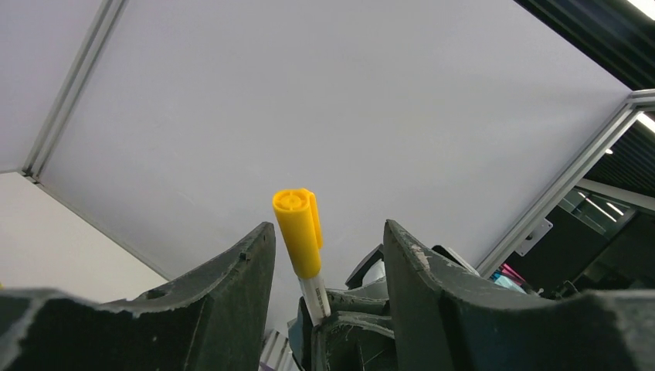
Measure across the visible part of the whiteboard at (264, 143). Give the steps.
True size ≈ 121.3 cm
Endpoints: (59, 143), (582, 143)
Apparent size = 582 - 59 = 523 px
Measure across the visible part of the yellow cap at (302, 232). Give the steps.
True size ≈ 1.2 cm
Endpoints: (282, 237), (319, 229)
Apparent size = √((319 - 282)² + (237 - 229)²) = 38 px
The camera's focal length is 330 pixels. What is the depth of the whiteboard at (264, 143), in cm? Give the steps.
Depth = focal length · true size / apparent size = 330 · 121.3 / 523 = 76.5 cm
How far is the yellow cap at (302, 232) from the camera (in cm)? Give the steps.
Depth = focal length · true size / apparent size = 330 · 1.2 / 38 = 10.4 cm
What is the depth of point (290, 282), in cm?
83.1
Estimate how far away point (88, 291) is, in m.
0.634
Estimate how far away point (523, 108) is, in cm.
69.8
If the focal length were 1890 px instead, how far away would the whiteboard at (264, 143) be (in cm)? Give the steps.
Depth = focal length · true size / apparent size = 1890 · 121.3 / 523 = 438.3 cm
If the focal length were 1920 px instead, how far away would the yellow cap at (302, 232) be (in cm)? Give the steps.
Depth = focal length · true size / apparent size = 1920 · 1.2 / 38 = 60.6 cm
